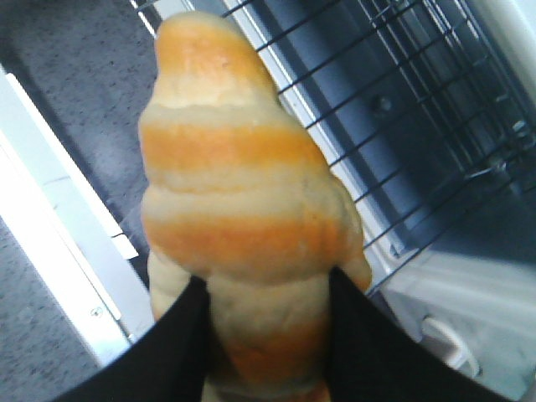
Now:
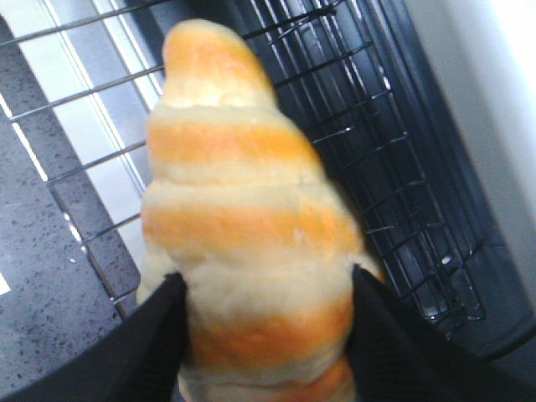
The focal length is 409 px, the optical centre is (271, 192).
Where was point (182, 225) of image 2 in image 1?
moved
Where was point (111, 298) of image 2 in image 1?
hidden
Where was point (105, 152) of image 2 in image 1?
hidden
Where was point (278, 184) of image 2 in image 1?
moved
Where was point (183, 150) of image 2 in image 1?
moved
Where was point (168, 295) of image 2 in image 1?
on the gripper
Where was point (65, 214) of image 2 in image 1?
hidden
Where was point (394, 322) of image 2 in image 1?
on the gripper
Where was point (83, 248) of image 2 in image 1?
hidden
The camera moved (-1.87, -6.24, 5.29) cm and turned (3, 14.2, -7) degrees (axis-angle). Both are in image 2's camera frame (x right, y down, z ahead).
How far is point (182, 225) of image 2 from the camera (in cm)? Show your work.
Same point in image 1: it moved, so can't triangulate
Depth ≈ 10.6 cm
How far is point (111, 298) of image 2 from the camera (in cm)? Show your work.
Same point in image 1: hidden, so can't triangulate
Depth ≈ 21.0 cm
